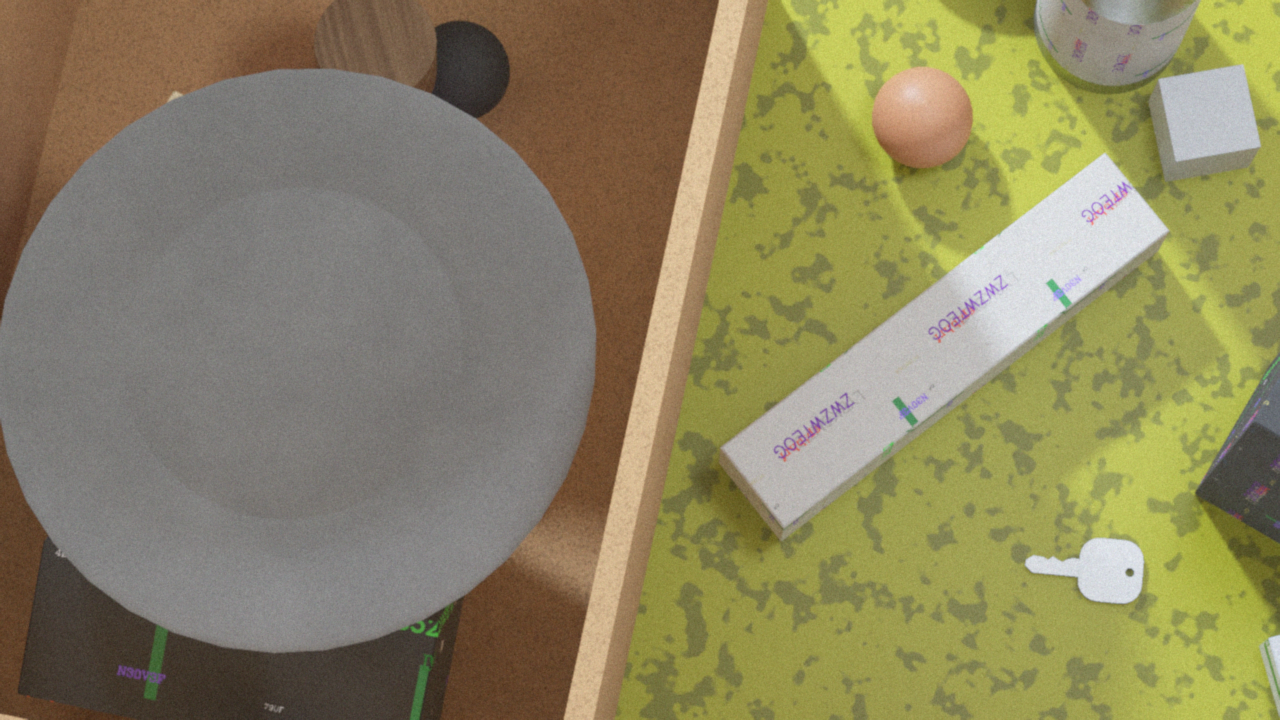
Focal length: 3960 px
Tell me the distance between the camera and point column 662, row 422. [m]
Answer: 1.50
Estimate the distance between the camera and the box at column 942, row 347. [m]
Answer: 1.64
Distance of the plate at column 296, row 360 from the lens in m?
Answer: 1.48
